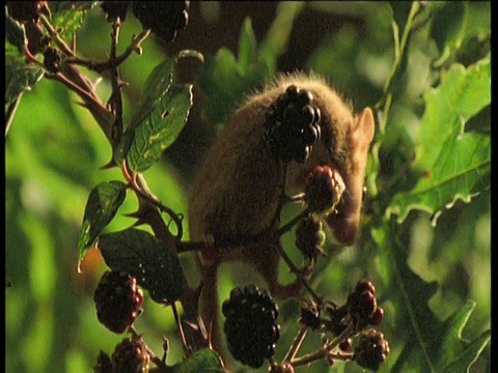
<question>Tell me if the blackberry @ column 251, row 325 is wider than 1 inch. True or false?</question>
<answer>false</answer>
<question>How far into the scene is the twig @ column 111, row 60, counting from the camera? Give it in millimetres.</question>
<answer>359 millimetres</answer>
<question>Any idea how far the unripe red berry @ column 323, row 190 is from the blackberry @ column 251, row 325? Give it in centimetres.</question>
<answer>4.2 centimetres</answer>
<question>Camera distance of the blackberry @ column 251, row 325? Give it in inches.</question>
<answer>13.7 inches</answer>
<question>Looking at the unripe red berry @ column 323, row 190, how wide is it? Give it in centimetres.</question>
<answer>1.0 centimetres</answer>
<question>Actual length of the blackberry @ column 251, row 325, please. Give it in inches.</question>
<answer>0.9 inches</answer>
